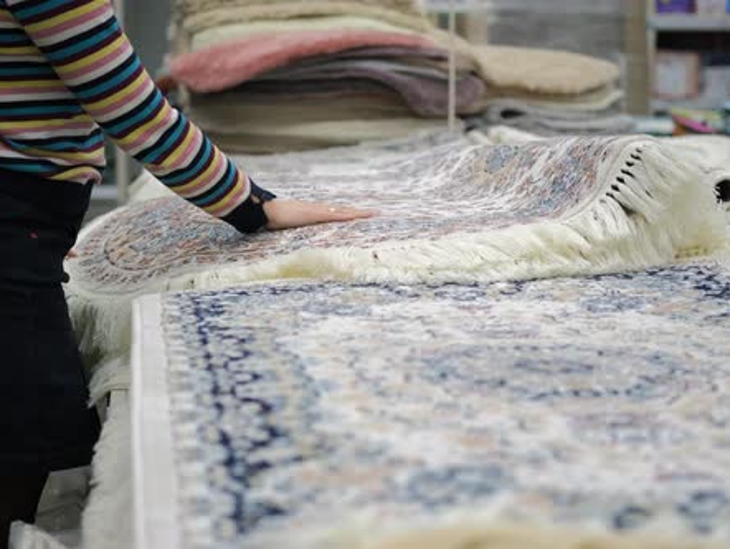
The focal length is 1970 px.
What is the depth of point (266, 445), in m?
2.311
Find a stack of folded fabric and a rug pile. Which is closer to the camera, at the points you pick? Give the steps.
Stack of folded fabric: at (550, 93), depth ≈ 491.5 cm
Rug pile: at (413, 227), depth ≈ 316.9 cm
Comparison: 316.9 < 491.5
Answer: rug pile
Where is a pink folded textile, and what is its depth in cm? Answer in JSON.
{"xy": [273, 53], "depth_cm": 450.7}
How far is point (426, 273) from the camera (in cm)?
296.0
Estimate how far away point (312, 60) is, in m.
4.580
